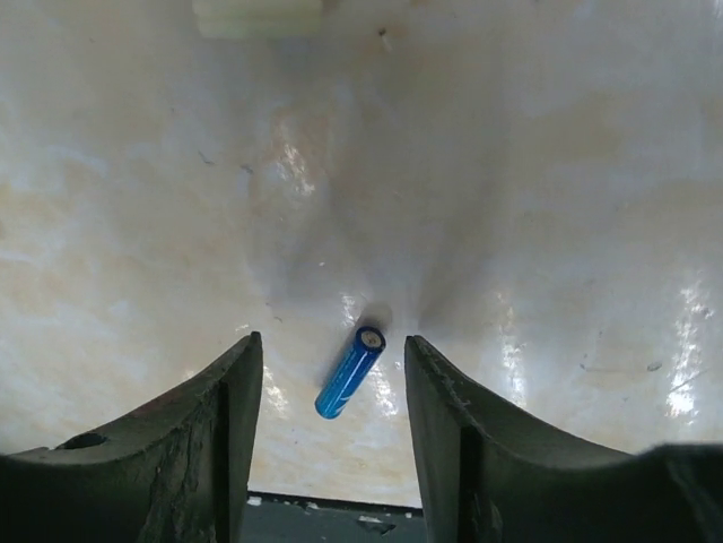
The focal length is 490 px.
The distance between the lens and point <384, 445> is 7.8 in.
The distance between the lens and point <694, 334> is 5.2 in.
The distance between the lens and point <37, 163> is 5.8 in.
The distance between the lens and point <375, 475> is 8.4 in.
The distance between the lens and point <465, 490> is 2.9 in.
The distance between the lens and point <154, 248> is 6.2 in.
